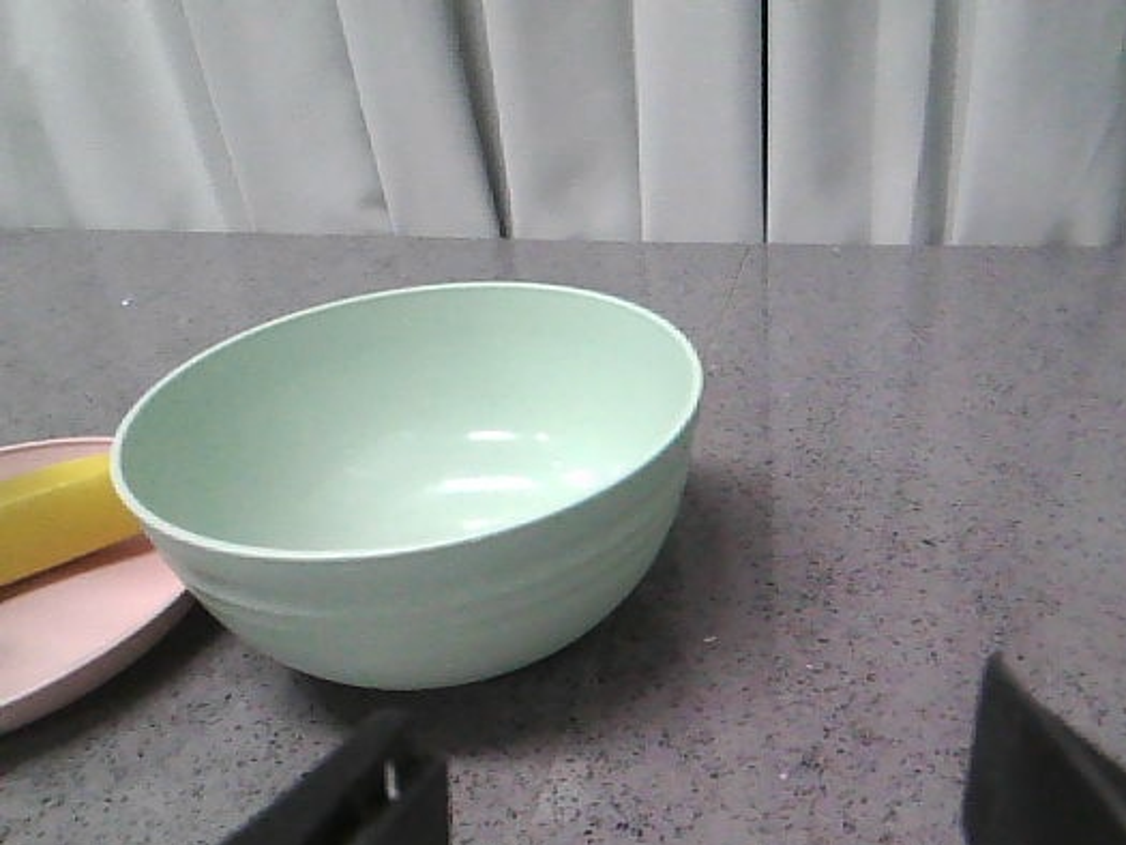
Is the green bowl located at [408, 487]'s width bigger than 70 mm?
Yes
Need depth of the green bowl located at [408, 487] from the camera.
460 mm
